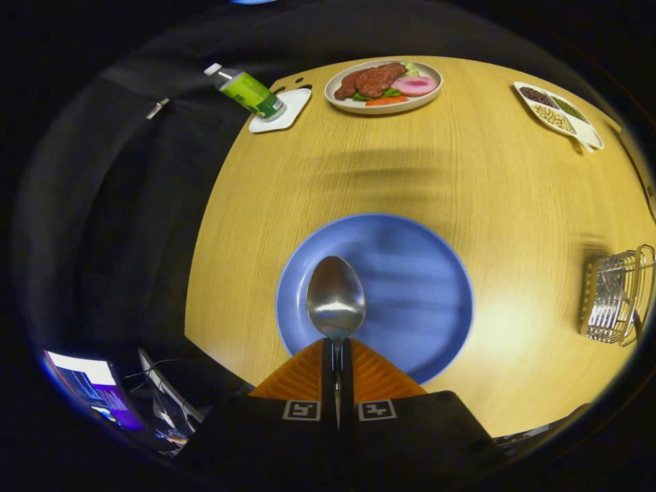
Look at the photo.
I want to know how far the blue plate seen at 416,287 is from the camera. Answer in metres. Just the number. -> 0.212
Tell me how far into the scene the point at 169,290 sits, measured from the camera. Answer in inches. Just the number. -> 26.6
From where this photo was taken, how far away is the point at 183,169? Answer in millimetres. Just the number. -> 651
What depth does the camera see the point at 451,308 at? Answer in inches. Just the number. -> 7.3
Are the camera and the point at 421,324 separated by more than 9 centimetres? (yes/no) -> Yes.
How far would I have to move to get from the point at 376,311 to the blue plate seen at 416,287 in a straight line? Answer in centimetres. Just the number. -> 5.3
